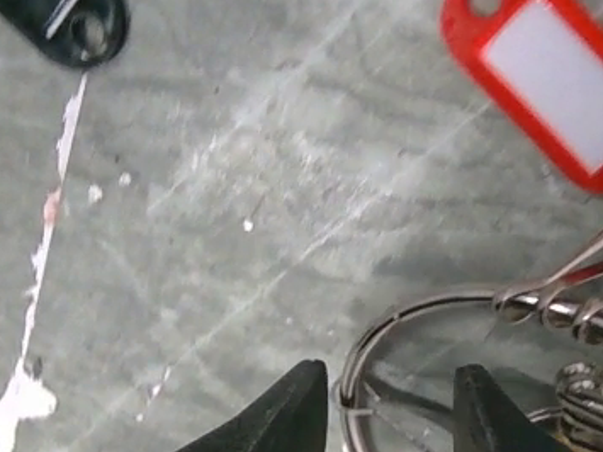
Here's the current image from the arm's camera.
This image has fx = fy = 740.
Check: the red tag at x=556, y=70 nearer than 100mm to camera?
no
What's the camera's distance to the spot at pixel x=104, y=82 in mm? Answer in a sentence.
The distance between the lens and the spot at pixel x=104, y=82 is 161mm.
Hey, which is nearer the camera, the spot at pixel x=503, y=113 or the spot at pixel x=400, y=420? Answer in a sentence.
Of the spot at pixel x=503, y=113 and the spot at pixel x=400, y=420, nearest the camera position is the spot at pixel x=503, y=113.
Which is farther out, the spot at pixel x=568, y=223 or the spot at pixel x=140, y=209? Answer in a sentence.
In this photo, of the spot at pixel x=568, y=223 and the spot at pixel x=140, y=209, the more distant one is the spot at pixel x=140, y=209.
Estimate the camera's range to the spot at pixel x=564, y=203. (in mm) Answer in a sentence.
The photo places the spot at pixel x=564, y=203 at a depth of 135mm.
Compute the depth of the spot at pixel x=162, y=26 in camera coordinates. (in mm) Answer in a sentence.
The spot at pixel x=162, y=26 has a depth from the camera of 152mm.
